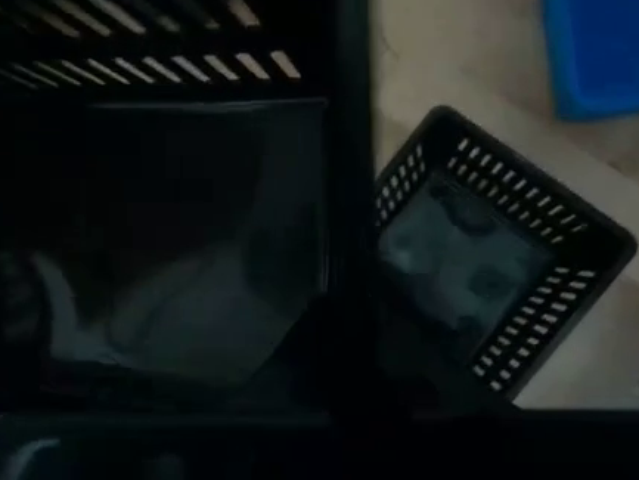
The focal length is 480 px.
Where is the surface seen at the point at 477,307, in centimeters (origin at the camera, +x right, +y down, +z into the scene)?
(8.9, 3.8, 27.5)

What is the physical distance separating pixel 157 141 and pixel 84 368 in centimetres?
10.3

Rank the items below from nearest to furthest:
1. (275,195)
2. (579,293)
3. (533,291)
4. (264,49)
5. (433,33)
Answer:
1. (264,49)
2. (275,195)
3. (579,293)
4. (533,291)
5. (433,33)

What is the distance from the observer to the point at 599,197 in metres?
0.28

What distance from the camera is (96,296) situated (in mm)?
204

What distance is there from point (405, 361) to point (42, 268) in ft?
0.63

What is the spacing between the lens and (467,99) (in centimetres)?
29.3

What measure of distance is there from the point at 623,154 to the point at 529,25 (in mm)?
95

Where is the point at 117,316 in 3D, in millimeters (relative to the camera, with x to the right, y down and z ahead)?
(-87, 33, 203)

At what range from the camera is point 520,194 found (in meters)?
0.25

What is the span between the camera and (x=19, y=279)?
209 mm

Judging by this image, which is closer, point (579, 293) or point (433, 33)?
point (579, 293)

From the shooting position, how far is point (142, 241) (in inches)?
7.98

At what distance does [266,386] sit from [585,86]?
0.942ft

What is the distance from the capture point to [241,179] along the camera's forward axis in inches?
7.84

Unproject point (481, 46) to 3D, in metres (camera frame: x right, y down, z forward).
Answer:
(0.099, -0.119, 0.295)

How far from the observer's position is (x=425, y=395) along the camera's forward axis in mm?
63

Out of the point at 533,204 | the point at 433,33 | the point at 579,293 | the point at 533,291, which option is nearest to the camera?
the point at 579,293

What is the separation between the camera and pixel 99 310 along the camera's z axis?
204 millimetres

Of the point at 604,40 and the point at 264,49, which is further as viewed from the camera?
the point at 604,40

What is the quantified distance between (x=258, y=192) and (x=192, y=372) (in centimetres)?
8.0

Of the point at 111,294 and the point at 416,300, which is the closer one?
the point at 111,294

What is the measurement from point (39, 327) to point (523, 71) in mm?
296
